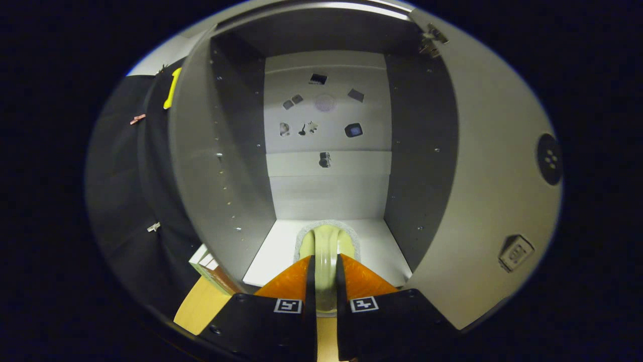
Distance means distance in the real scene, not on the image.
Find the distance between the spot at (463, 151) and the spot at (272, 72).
approximately 498 mm
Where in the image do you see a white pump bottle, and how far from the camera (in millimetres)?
I don't see the white pump bottle anywhere in the frame.
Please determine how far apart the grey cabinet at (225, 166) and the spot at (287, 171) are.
approximately 208 mm
